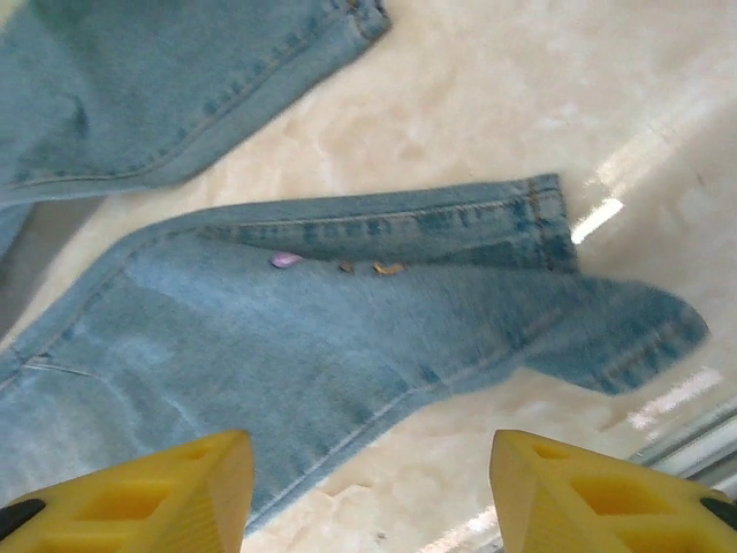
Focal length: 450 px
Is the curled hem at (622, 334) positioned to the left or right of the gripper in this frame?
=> right
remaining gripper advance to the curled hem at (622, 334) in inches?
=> 4.0 inches
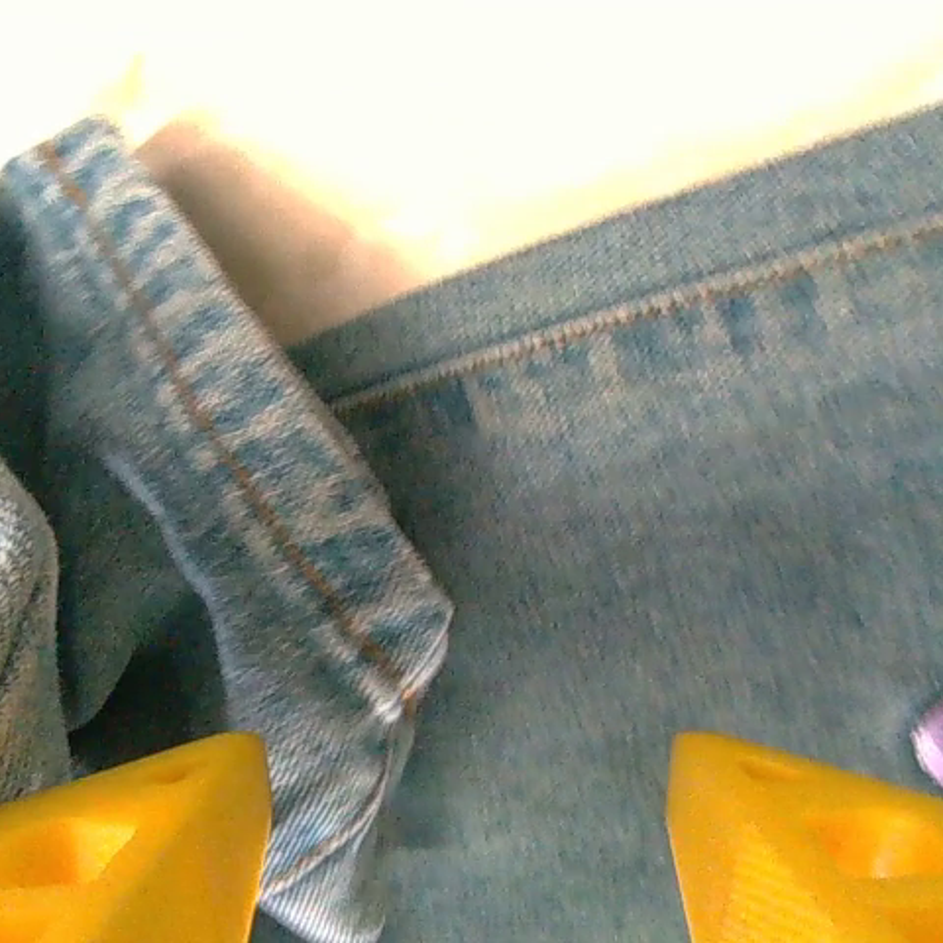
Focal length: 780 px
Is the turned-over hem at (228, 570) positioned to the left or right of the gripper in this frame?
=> left
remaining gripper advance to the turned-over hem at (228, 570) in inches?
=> 1.4 inches
